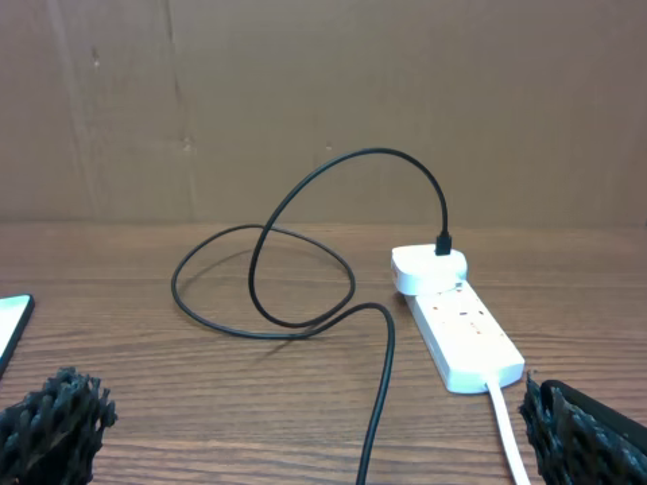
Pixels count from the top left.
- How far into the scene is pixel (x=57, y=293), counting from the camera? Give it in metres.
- About 0.46 m.
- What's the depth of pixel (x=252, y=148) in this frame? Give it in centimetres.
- About 59 cm.
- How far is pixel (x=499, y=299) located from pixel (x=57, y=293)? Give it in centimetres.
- About 47 cm.
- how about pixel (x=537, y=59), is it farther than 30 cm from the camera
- Yep.
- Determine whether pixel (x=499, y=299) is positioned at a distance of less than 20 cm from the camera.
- Nope.
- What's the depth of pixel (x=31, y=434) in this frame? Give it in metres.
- About 0.07 m.
